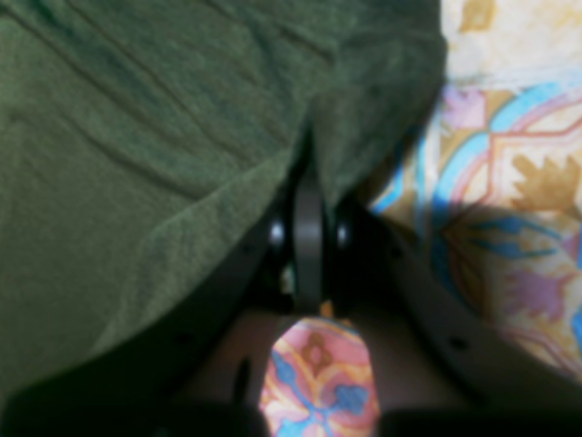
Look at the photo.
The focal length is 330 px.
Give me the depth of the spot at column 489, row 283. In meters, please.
The spot at column 489, row 283 sits about 0.097 m away.
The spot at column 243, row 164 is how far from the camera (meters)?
Close to 0.133 m.
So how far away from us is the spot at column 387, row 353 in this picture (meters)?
0.077 m, roughly.
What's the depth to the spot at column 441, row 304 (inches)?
The spot at column 441, row 304 sits about 2.5 in away.
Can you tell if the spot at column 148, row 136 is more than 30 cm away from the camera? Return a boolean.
False
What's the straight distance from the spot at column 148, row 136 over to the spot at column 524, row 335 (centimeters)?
~16.4 cm
